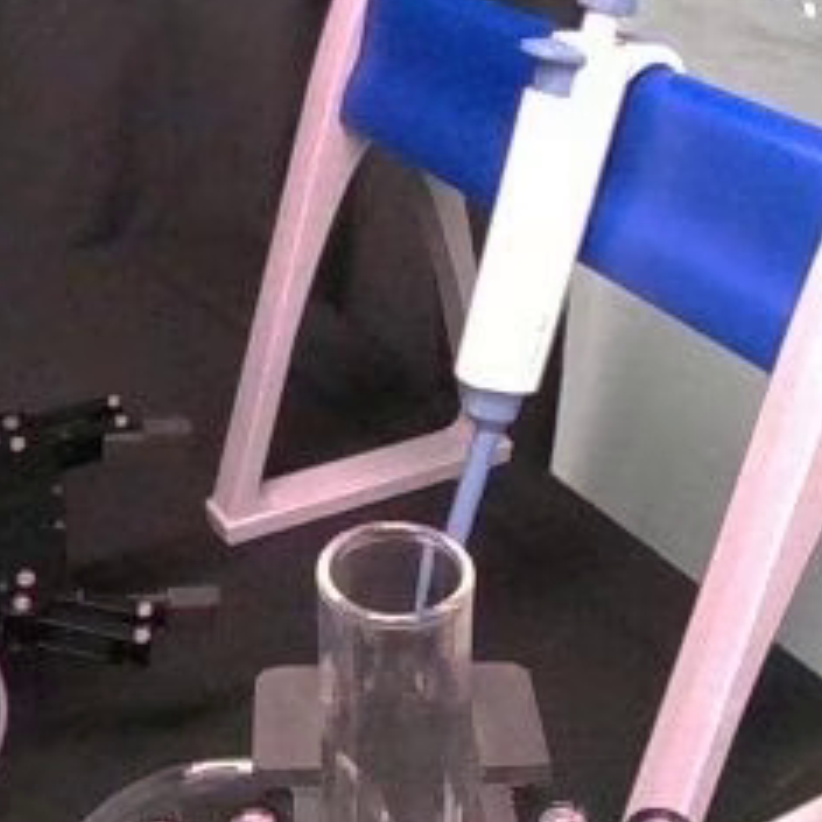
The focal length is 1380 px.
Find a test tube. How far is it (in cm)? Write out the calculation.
Location: (397, 645)
Edges: (323, 755), (473, 755)
Apparent size = 473 - 323 = 150 px
True size ≈ 1.5 cm
Distance from the camera = focal length * true size / apparent size = 1380 * 1.5 / 150 = 13.8 cm
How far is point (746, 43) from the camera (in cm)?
91.8
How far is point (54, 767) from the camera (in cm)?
53.9
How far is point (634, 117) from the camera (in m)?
0.45
